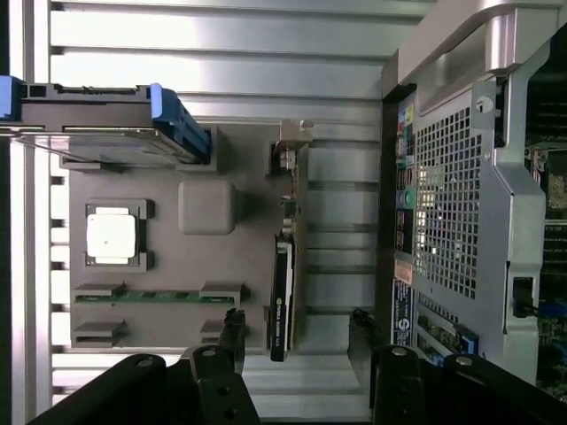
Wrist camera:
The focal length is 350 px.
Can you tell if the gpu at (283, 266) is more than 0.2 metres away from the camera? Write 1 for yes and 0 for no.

1

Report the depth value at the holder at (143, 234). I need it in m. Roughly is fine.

That's 0.32 metres.

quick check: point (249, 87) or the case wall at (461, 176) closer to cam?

The case wall at (461, 176), it seems.

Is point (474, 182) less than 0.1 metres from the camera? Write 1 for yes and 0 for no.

0

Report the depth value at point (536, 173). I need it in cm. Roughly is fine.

Roughly 31 centimetres.

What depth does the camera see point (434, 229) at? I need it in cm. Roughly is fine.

24 centimetres from the camera.

